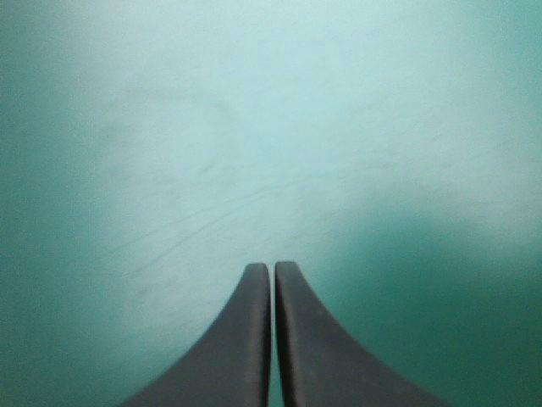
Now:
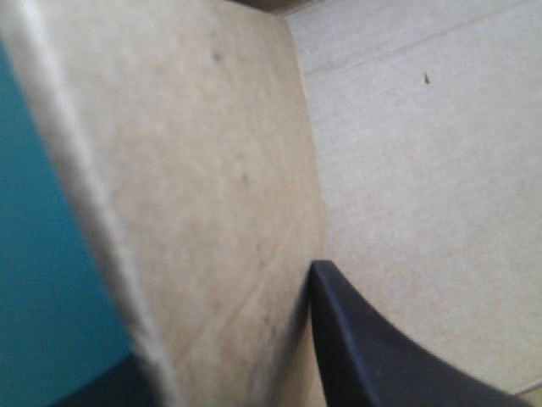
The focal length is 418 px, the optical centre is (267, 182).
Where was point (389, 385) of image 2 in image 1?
on the gripper
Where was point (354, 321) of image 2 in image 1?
on the gripper
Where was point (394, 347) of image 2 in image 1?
on the gripper
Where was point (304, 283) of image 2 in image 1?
moved
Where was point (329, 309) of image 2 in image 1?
on the gripper
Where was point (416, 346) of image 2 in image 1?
on the gripper
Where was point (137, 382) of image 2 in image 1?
on the gripper
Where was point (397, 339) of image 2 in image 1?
on the gripper
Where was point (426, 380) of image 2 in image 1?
on the gripper
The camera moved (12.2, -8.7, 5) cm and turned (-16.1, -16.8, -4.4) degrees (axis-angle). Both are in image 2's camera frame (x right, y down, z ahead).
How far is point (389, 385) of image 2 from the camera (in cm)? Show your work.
Match in image 1: it moves with the camera, so can't triangulate
Depth by eye ≈ 6.2 cm
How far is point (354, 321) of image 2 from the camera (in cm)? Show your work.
Match in image 1: it moves with the camera, so can't triangulate
Depth by eye ≈ 8.3 cm
